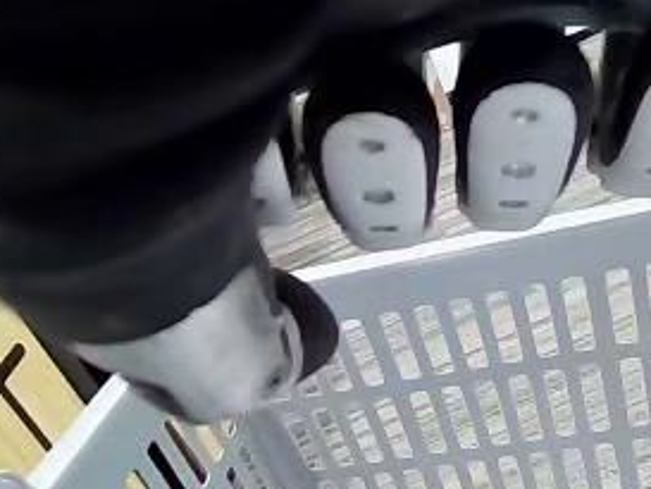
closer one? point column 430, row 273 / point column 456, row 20 point column 456, row 20
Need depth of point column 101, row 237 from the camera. 7.0 centimetres
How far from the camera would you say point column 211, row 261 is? 7.8 centimetres
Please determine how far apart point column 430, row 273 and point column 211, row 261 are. 23.2 centimetres
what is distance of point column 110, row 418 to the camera 24.7 centimetres
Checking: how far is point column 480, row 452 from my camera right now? 33.7 centimetres
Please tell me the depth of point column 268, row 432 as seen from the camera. 31.4 centimetres
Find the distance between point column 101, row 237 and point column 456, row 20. 5.3 centimetres
